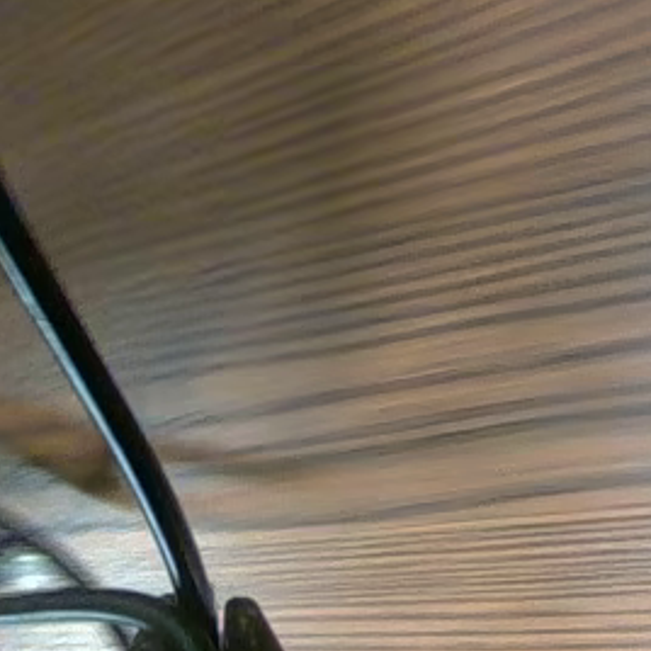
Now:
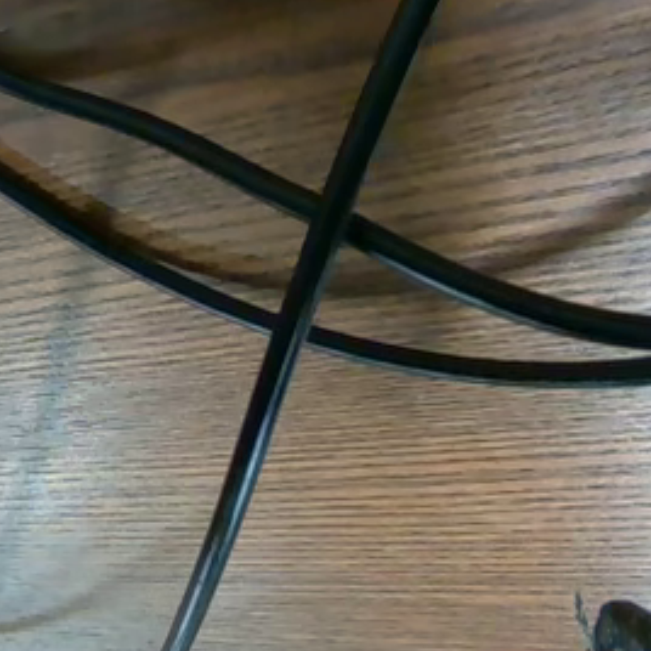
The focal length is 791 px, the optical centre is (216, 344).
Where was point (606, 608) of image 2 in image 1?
on the gripper
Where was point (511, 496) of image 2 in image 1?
out of view
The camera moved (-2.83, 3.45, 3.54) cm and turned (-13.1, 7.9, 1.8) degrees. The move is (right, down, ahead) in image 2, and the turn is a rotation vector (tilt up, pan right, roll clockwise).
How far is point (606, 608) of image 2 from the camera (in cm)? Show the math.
Same point in image 1: it moves with the camera, so can't triangulate
Depth by eye ≈ 9.2 cm
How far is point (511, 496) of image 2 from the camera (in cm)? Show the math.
Same point in image 1: out of view, so can't triangulate
Depth by eye ≈ 13.4 cm
